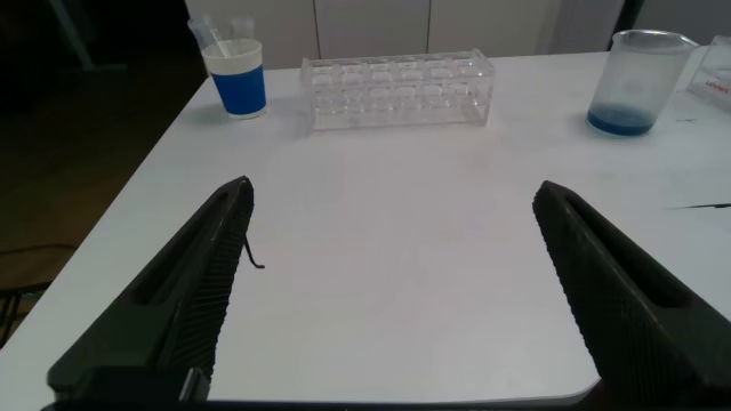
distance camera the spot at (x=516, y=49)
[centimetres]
around 114.3 cm
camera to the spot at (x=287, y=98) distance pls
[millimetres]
around 567 mm
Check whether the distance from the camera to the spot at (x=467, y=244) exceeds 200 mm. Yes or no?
yes
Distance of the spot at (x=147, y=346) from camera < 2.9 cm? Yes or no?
no
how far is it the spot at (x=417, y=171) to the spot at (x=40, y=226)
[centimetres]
around 177.7 cm
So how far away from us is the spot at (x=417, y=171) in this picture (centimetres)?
around 41.1 cm
